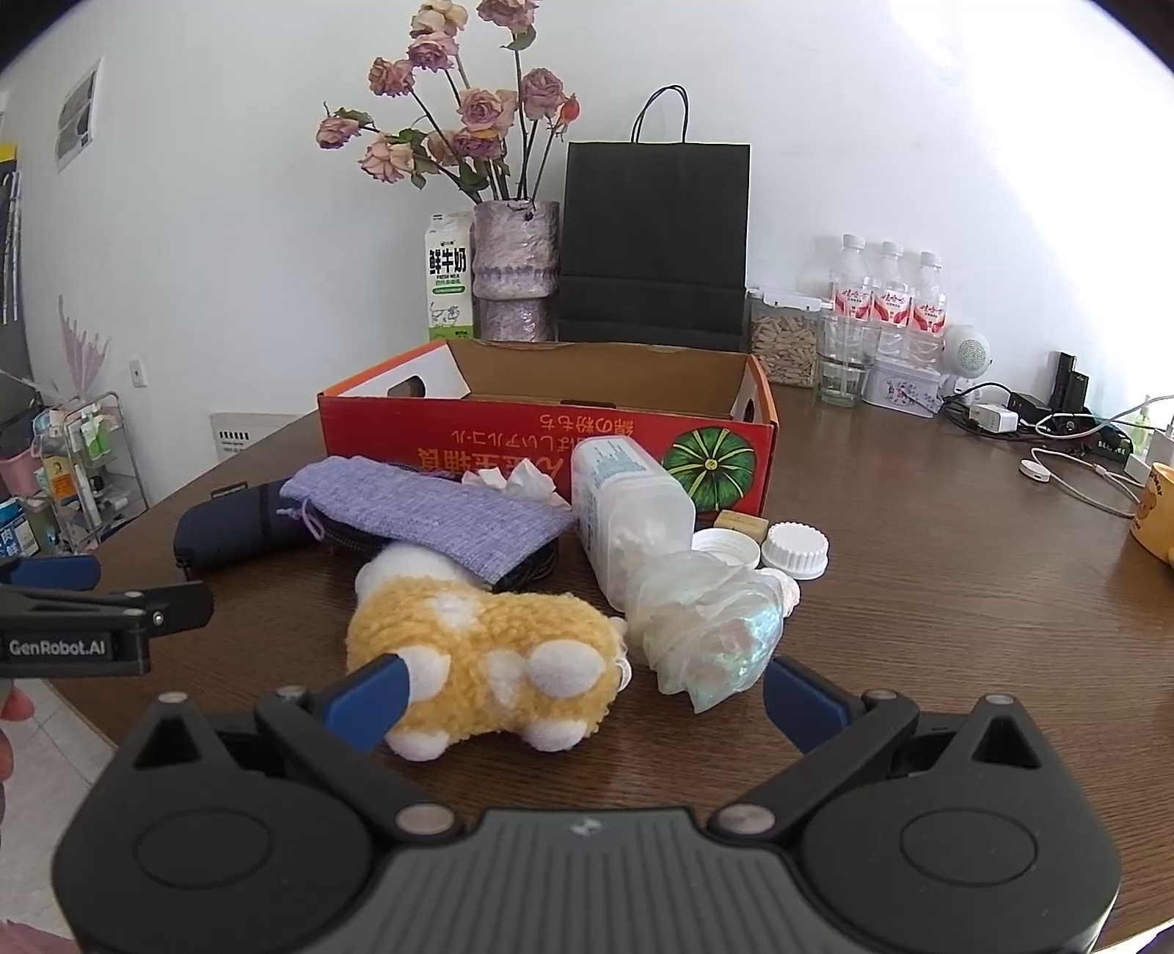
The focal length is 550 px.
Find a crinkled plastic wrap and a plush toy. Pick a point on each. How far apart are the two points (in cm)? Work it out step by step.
Crinkled plastic wrap: at (703, 617), depth ≈ 18.7 cm
Plush toy: at (536, 667), depth ≈ 17.4 cm
Offset across the image ≈ 5.9 cm
Depth offset = 18.7 - 17.4 = 1.3 cm
Total distance = √(offset across the image² + depth offset²) = √(5.9² + 1.3²) = 6.0 cm
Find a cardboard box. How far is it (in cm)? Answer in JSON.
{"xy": [454, 405], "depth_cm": 34.3}
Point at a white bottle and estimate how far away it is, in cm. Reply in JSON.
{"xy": [890, 296], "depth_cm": 63.6}
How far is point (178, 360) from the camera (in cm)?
109.0
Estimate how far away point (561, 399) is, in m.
0.564
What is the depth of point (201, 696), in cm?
20.3
